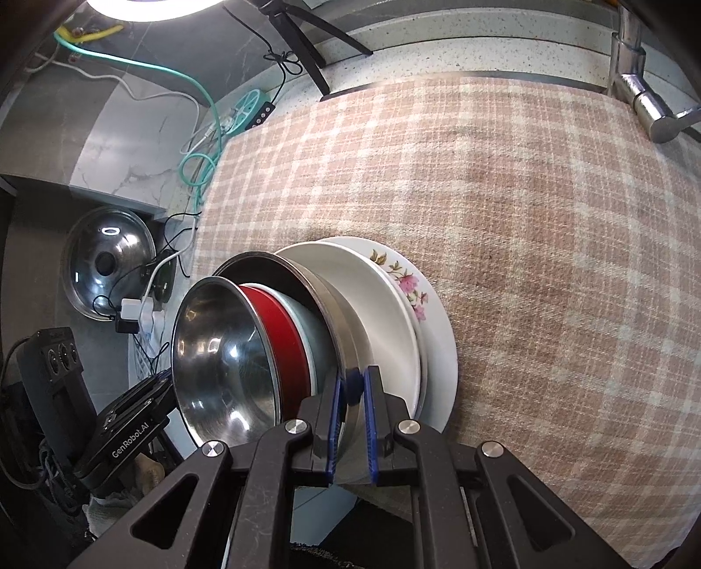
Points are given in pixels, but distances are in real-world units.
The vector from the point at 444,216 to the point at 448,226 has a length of 1.0 cm.
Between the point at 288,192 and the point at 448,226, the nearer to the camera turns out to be the point at 448,226.
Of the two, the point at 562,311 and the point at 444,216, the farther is the point at 444,216.
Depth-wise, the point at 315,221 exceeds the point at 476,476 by 19.2 cm.
